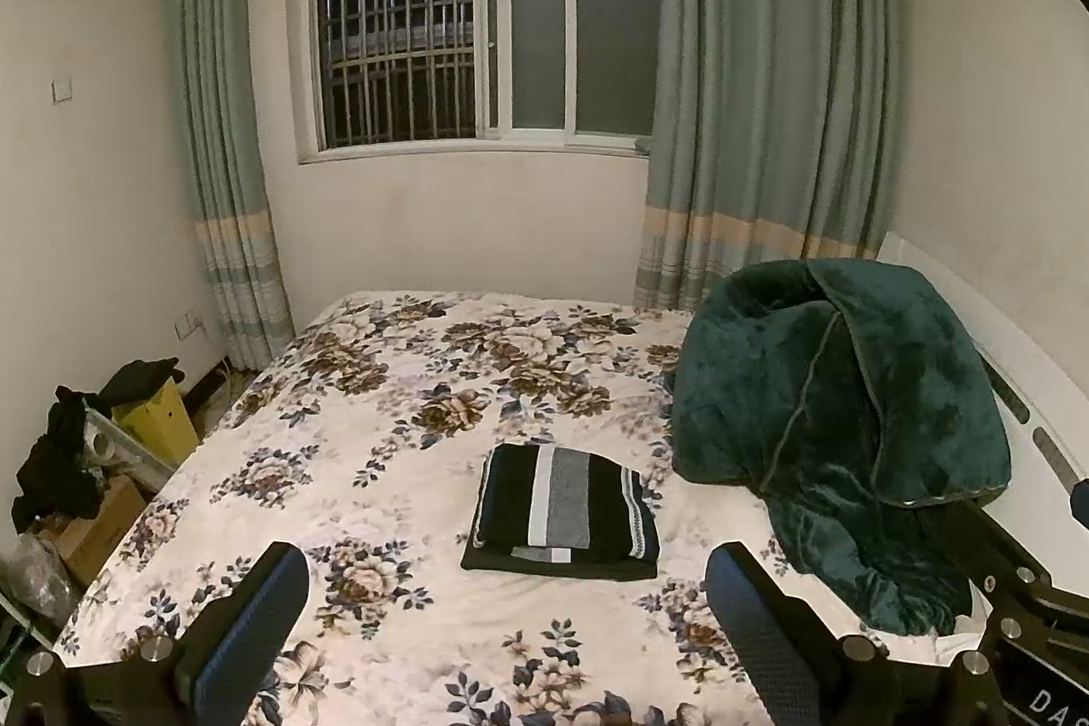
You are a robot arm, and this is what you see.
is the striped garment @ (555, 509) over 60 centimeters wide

Nope.

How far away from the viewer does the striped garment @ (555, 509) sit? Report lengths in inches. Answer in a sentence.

The striped garment @ (555, 509) sits 29.9 inches from the camera.

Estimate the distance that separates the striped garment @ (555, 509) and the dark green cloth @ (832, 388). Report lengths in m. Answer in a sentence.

The distance of the striped garment @ (555, 509) from the dark green cloth @ (832, 388) is about 0.576 meters.

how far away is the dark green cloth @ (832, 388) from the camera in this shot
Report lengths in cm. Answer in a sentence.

The estimated depth of the dark green cloth @ (832, 388) from the camera is 78.5 centimeters.

